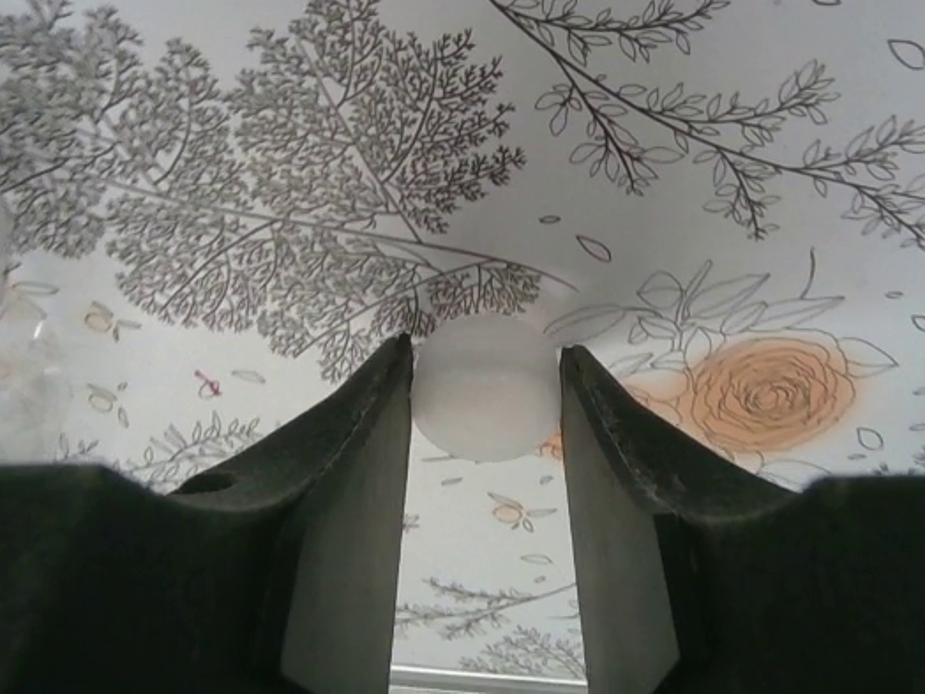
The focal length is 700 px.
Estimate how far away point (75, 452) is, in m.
0.187
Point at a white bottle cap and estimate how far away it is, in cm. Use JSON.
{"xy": [486, 408], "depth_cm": 14.0}
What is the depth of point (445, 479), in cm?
18.5
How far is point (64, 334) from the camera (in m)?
0.161
